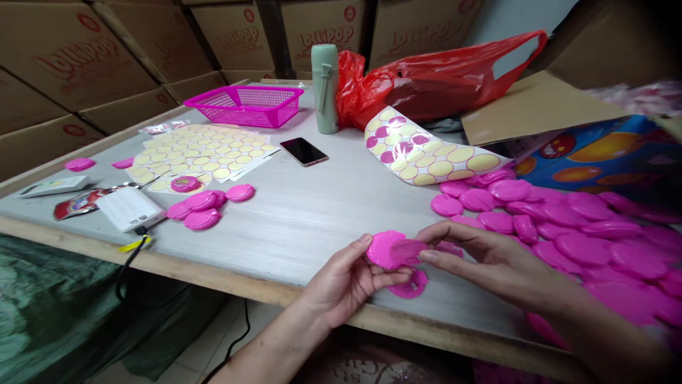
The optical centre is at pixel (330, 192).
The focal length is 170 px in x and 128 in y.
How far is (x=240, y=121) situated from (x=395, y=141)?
0.535 meters

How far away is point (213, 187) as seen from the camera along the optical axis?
388 mm

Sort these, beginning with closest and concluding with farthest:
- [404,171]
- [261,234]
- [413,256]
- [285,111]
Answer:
[413,256], [261,234], [404,171], [285,111]

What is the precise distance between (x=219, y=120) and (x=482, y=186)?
2.712 feet

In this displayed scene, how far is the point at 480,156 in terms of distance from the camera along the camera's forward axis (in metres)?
0.277

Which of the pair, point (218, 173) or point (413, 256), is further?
point (218, 173)

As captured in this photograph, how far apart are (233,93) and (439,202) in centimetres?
89.8

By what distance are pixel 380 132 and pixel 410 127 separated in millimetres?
71

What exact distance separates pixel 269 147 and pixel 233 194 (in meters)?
0.222

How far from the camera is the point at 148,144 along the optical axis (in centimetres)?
51.1

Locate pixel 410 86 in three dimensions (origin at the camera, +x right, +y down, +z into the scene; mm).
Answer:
(191, -337, 400)

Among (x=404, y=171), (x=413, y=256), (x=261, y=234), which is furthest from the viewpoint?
(x=404, y=171)

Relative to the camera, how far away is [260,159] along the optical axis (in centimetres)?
44.4

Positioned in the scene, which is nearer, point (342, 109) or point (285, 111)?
point (342, 109)

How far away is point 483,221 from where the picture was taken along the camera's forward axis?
0.961ft

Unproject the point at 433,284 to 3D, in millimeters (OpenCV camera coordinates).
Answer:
(150, 175, 242)

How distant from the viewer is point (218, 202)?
0.336m

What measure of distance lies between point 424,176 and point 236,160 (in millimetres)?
455

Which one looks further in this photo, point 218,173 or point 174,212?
point 218,173

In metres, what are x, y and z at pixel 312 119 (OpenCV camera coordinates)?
(-0.065, -0.361, 0.618)

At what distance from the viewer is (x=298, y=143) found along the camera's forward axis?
19.45 inches

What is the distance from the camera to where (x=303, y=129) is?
22.22 inches

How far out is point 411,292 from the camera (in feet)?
0.725
